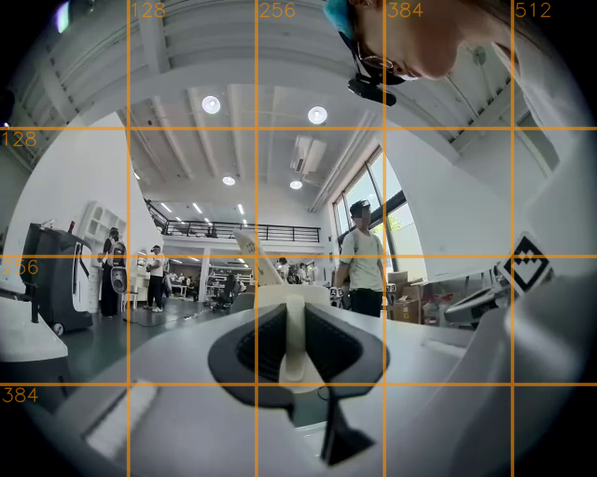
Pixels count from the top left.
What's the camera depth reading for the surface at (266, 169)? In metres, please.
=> 6.5 m.
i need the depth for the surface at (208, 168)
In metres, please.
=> 6.1 m.
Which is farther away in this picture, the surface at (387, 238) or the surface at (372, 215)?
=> The surface at (372, 215).
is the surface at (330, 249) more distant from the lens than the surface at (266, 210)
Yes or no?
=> No.
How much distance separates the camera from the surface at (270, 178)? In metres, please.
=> 6.9 m.
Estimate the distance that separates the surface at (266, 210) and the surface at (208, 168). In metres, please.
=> 3.7 m.
